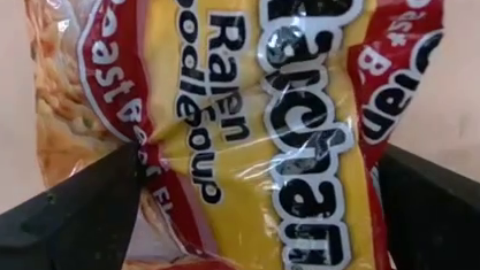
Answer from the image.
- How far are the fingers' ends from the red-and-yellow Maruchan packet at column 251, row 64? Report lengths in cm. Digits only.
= 4.2
